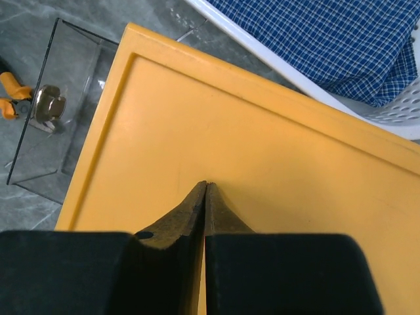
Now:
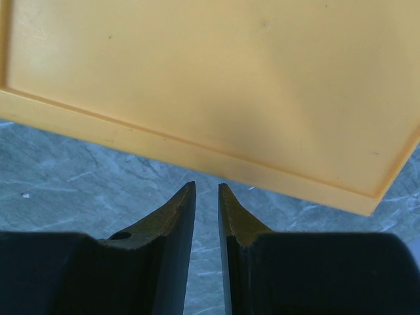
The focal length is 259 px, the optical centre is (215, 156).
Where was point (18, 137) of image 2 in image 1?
hidden
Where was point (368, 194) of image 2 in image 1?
out of view
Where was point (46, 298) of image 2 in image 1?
on the gripper
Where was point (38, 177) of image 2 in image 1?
hidden
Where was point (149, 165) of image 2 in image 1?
hidden
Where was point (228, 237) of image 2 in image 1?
on the gripper
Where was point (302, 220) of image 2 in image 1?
out of view
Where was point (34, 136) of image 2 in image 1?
hidden
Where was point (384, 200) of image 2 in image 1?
out of view
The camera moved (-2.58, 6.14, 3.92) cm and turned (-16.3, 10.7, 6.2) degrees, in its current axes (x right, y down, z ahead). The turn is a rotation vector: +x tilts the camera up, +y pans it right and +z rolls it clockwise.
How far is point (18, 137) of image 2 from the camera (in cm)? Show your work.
Same point in image 1: hidden, so can't triangulate
Estimated depth ≈ 26.3 cm
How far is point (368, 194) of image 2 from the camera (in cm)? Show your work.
Same point in image 1: out of view, so can't triangulate
Estimated depth ≈ 16.7 cm
